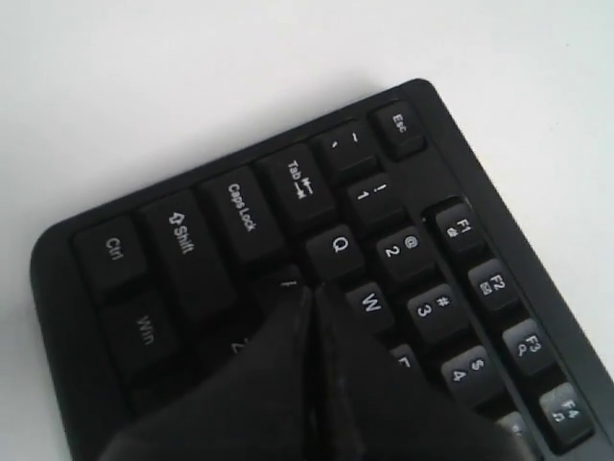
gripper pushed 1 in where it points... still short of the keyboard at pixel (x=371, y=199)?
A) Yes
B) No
A
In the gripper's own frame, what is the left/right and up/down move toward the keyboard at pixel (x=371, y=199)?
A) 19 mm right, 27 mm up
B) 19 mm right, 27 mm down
A
